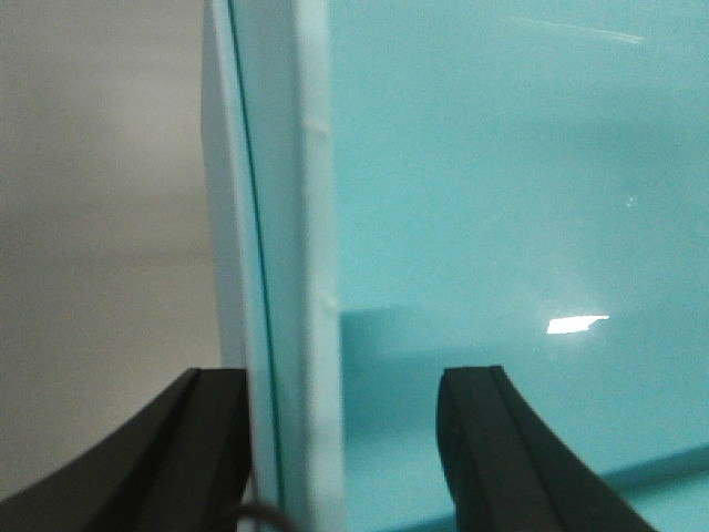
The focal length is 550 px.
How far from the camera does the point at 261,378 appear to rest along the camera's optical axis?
9.6 centimetres

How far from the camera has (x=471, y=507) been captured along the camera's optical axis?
0.262ft

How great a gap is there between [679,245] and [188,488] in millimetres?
231

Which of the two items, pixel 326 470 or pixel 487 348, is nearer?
pixel 326 470

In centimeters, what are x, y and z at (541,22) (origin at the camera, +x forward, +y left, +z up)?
(21.9, -7.9, 8.7)

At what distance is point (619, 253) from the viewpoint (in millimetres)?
222

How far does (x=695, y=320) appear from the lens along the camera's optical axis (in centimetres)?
23.4

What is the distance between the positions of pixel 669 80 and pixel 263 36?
0.719 ft

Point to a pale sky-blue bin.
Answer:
(497, 198)

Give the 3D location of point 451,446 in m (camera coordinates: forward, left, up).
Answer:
(0.095, -0.019, -0.035)

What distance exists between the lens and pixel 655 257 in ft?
0.750

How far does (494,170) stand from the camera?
207mm

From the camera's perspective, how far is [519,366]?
19.9cm

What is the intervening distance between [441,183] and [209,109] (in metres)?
0.087

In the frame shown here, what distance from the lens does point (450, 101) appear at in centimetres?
20.2

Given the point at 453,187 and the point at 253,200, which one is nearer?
the point at 253,200

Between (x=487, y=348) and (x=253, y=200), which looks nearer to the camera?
(x=253, y=200)

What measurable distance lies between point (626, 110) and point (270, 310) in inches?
7.86
